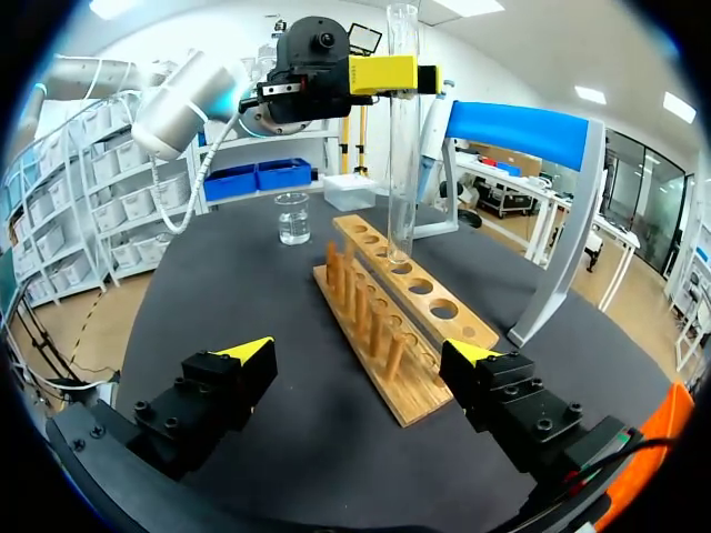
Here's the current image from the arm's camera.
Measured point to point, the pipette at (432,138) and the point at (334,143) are 2.071 meters apart.
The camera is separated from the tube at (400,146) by 0.147 meters.
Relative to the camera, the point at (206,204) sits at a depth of 1.482 meters.
